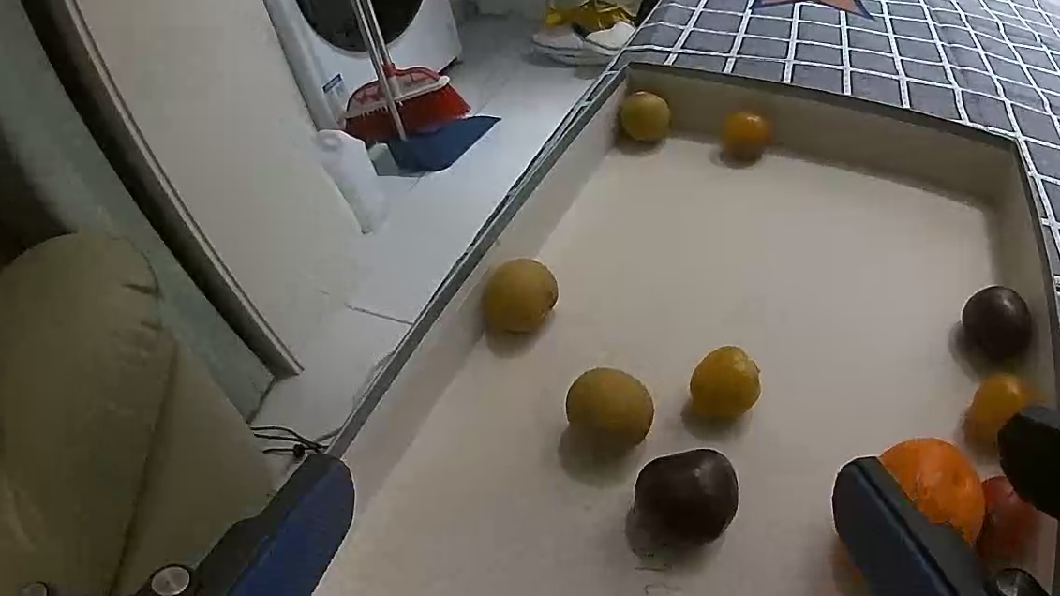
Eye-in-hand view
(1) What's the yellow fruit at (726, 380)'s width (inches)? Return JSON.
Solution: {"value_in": 0.8}
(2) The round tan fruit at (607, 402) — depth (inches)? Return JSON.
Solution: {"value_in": 6.6}
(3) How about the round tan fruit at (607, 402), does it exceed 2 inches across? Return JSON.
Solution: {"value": false}
